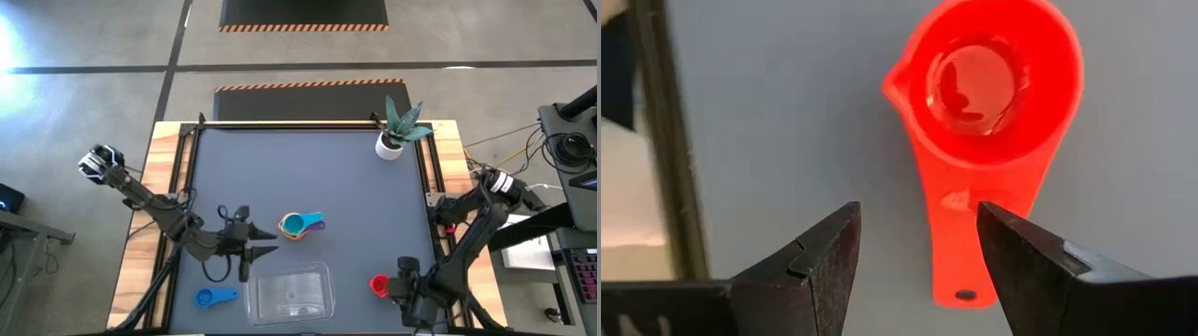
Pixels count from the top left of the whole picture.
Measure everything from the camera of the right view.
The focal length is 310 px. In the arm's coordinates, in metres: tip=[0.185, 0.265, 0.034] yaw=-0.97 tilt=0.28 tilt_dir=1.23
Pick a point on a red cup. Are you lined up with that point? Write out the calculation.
Red cup: at (984, 112)
Where the gripper would land: (930, 213)
Offset right in the image: about 0.019 m
Offset up in the image: about 0.039 m
Image right, in the arm's axes = (cos(yaw), sin(yaw)) = (cos(-0.97), sin(-0.97)) = (0.565, -0.825)
Image up, in the arm's axes = (-sin(yaw), cos(yaw)) = (0.825, 0.565)
Move = offset right * image right + offset up * image up = 0.019 * (0.565, -0.825) + 0.039 * (0.825, 0.565) = (0.043, 0.006) m
Goal = tip + move = (0.185, 0.265) + (0.043, 0.006) = (0.228, 0.271) m
Length of the move = sqrt(0.043^2 + 0.006^2) = 0.043 m
Lined up (within 0.02 m)? 0.043 >= 0.02, so no
